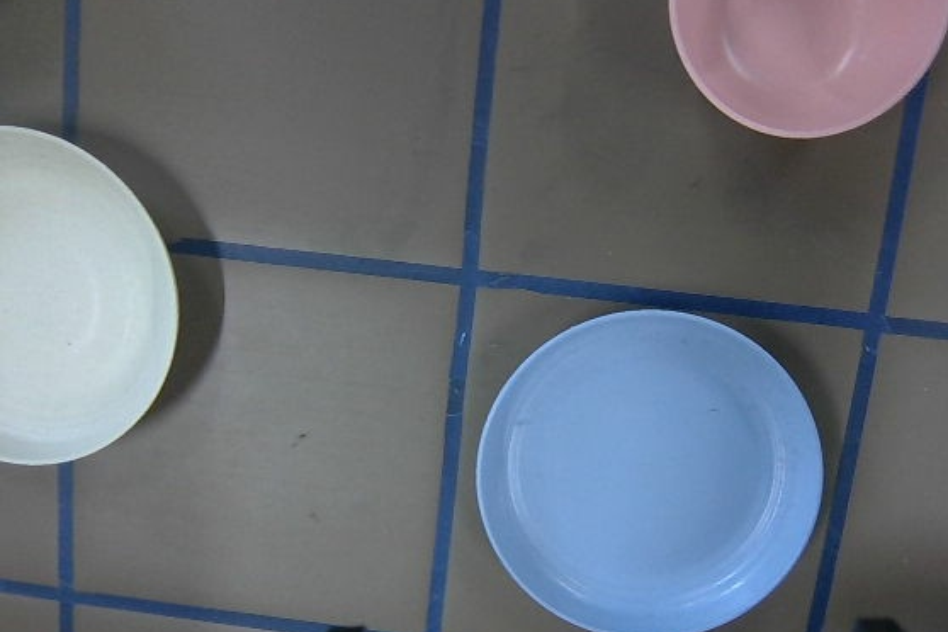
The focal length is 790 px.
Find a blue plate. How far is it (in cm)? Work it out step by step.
Pixel: (651, 462)
Edges: (478, 475), (821, 475)
Apparent span = 821 − 478 = 343 px
Physical span ≈ 19.9 cm
Distance = focal length × physical span ÷ apparent span = 790 × 19.9 ÷ 343 = 45.8 cm
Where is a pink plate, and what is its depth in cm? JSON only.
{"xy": [802, 41], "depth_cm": 42.5}
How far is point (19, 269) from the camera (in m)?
0.476
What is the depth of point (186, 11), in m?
0.452
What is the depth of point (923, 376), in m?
0.462
